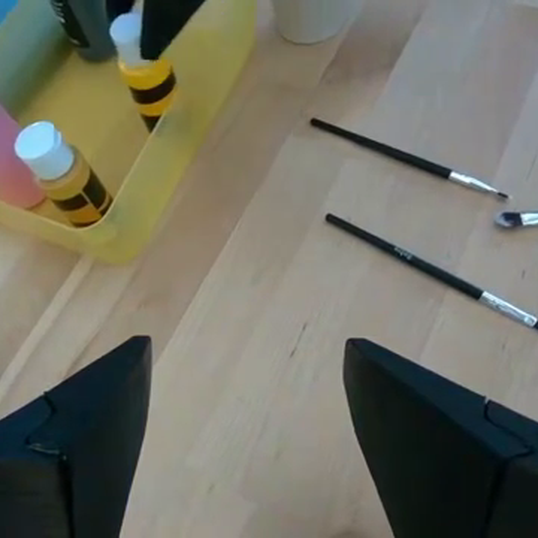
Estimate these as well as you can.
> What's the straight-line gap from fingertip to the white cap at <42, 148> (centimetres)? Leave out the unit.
21.0
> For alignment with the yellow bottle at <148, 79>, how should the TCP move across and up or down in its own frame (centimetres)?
4.6 left; 6.7 up
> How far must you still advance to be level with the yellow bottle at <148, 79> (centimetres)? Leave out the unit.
25.0
